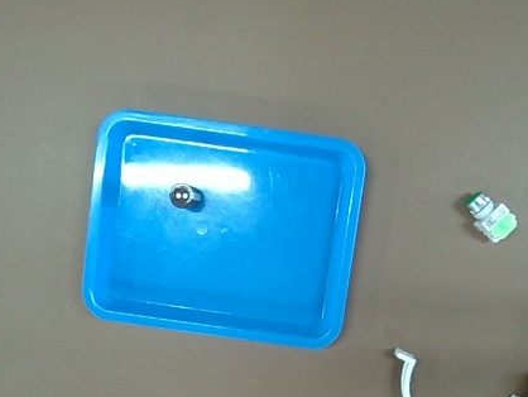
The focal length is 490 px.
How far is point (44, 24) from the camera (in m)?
0.61
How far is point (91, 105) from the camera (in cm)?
62.4
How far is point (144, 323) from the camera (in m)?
0.63
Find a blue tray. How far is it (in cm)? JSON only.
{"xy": [250, 264], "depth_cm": 64.2}
